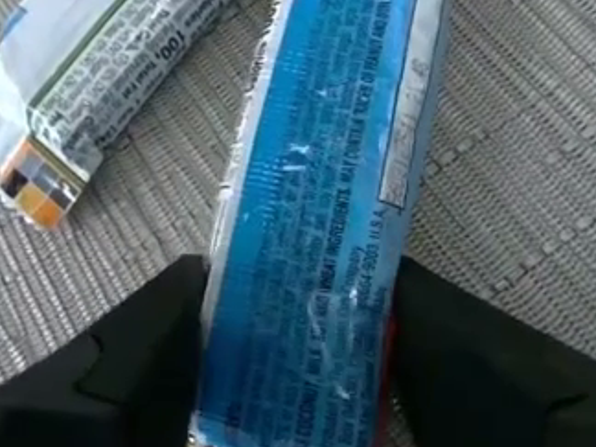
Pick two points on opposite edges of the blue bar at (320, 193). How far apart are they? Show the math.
Physical size ≈ 3.0 cm
Edge pixels: (224, 177), (413, 210)
Size in pixels = √((413 - 224)² + (210 - 177)²) = 192 px
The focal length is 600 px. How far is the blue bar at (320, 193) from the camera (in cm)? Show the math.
Depth = focal length × physical size / size in pixels = 600 × 3.0 / 192 = 9.4 cm
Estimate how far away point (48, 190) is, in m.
0.115
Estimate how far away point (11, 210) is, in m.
0.116
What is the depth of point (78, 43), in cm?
12.4
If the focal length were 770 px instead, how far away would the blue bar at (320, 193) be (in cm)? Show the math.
Depth = focal length × physical size / size in pixels = 770 × 3.0 / 192 = 12.0 cm
